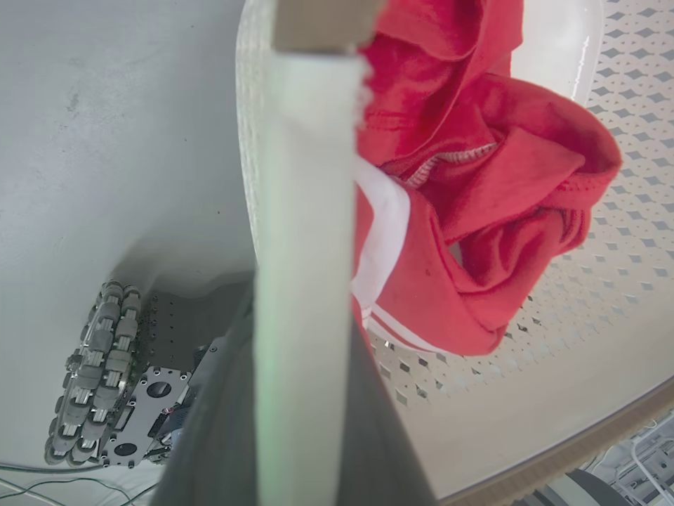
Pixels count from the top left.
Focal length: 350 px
Query: Which is further into the scene, the point at <171, 397> or the point at <1, 344>?
A: the point at <171, 397> B: the point at <1, 344>
Result: B
Query: Which is the more faraway one, the point at <114, 445> or the point at <103, 374>?
A: the point at <114, 445> B: the point at <103, 374>
Result: A
Query: Can you tell how far the point at <22, 327> is from the camera?
A: 37.8 centimeters B: 67.9 centimeters
Result: A
Query: If I drew a straight line from the point at <8, 414> to the point at <171, 397>, how long would it be?
A: 40.1 centimeters B: 27.9 centimeters
Result: A
Query: distance camera the point at <8, 414>
A: 43.1 centimeters B: 159.8 centimeters C: 83.0 centimeters D: 22.4 centimeters
Result: A
